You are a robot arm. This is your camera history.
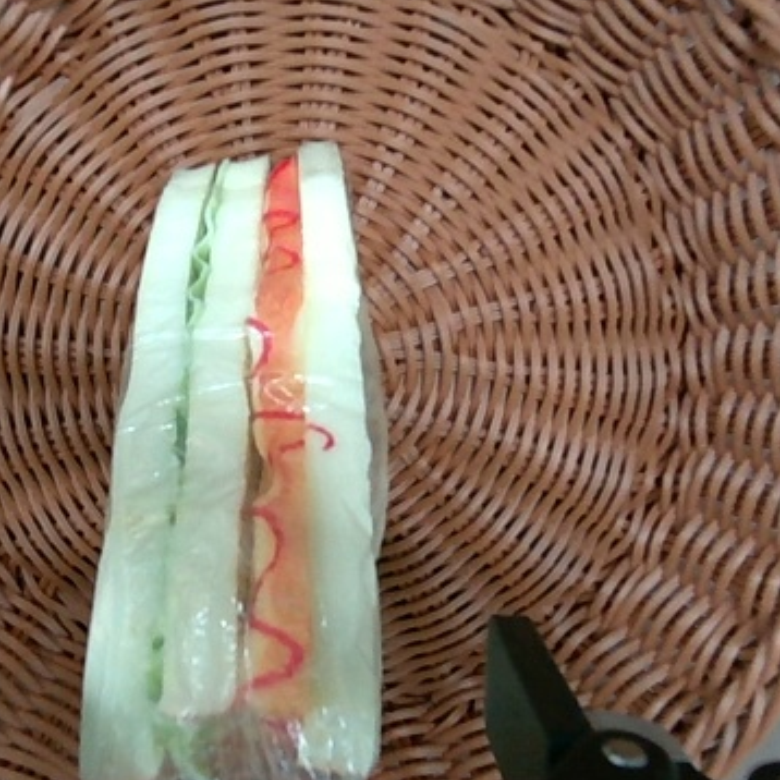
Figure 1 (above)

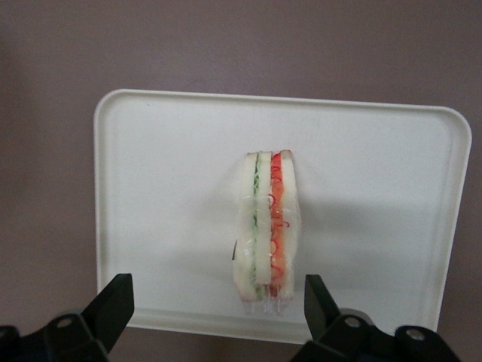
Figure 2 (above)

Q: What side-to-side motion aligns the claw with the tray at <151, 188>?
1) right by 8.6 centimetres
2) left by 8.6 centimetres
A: 2) left by 8.6 centimetres
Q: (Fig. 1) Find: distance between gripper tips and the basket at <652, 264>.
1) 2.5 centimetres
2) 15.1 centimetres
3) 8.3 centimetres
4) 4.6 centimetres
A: 2) 15.1 centimetres
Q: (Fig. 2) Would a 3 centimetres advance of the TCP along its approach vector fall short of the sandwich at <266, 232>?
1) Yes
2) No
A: 1) Yes
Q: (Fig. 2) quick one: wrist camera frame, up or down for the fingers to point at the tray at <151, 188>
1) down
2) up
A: 2) up
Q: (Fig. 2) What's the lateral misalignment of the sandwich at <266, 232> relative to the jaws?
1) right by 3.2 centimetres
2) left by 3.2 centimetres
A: 1) right by 3.2 centimetres
